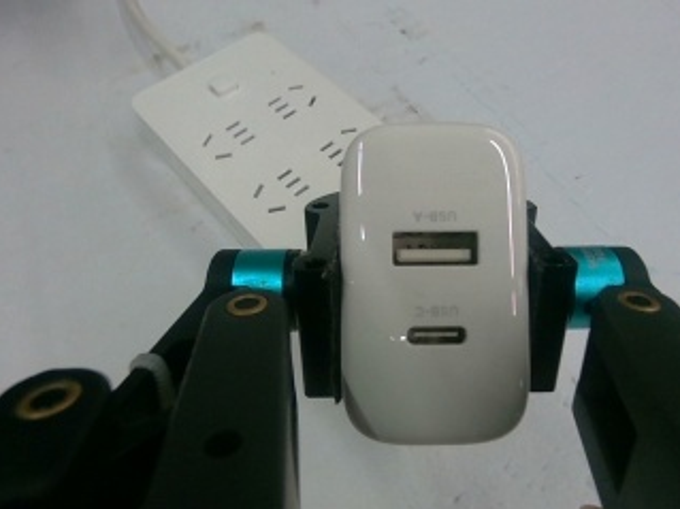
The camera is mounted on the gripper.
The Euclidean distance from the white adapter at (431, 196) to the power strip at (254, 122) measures 16.0 cm.
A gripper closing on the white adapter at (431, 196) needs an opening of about 3.6 cm.
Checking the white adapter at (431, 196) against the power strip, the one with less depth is the white adapter.
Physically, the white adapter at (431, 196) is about 6.4 cm in length.
